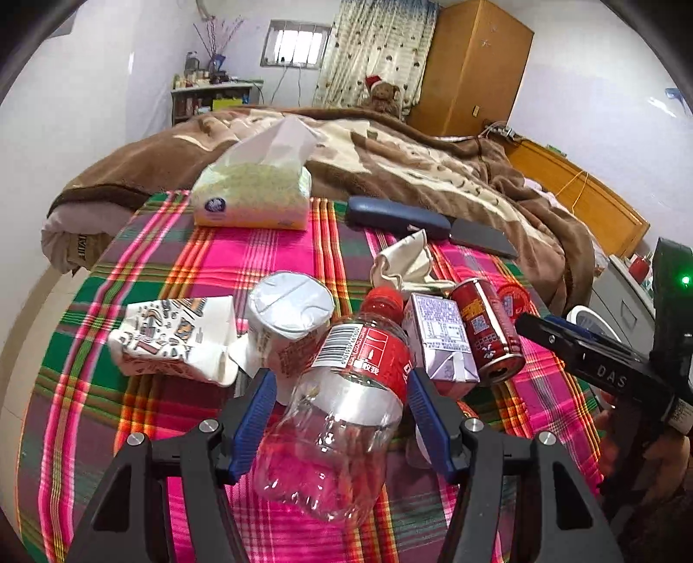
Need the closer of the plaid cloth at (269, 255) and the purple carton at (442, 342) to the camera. The purple carton
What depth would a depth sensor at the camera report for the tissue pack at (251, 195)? 252 mm
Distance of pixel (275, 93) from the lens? 1777 mm
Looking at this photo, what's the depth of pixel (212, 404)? 143 mm
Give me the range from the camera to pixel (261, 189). 255 mm
